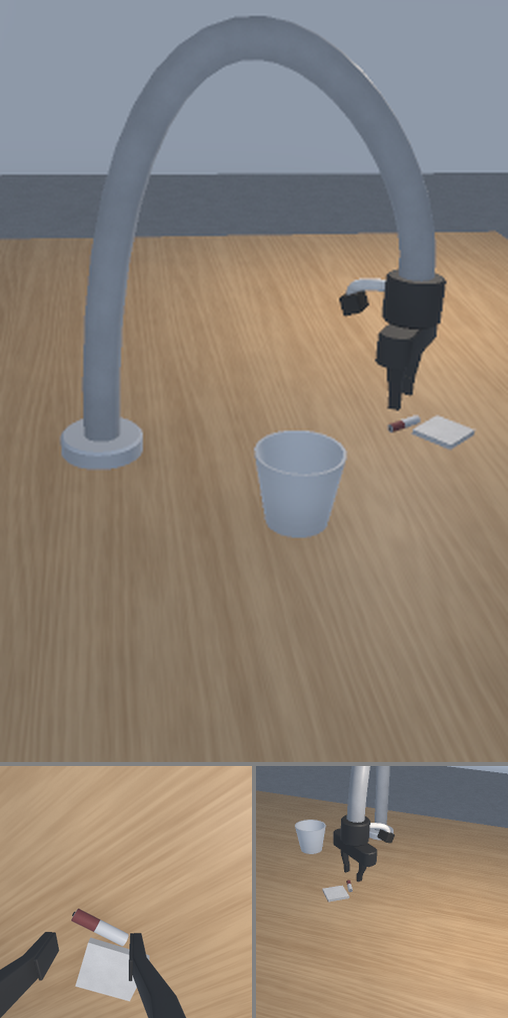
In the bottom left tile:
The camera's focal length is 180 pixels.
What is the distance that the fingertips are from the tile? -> 5.7 cm
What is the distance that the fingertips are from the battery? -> 2.4 cm
